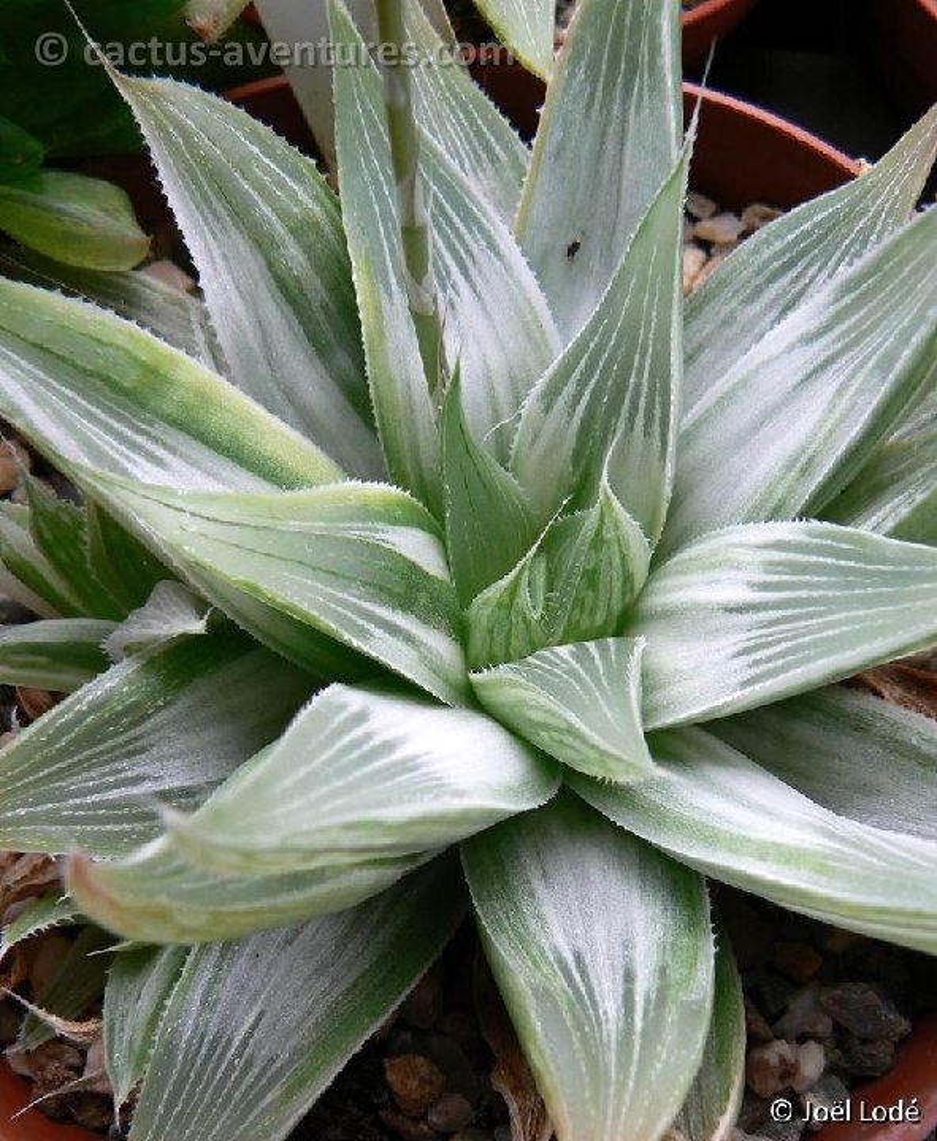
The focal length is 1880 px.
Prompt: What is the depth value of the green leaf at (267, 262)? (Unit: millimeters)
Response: The green leaf at (267, 262) sits about 154 millimeters away.

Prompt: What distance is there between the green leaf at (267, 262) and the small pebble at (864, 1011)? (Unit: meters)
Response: Straight line: 0.079 meters.

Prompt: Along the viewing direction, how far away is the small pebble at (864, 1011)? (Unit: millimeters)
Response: Its depth is about 155 millimeters.

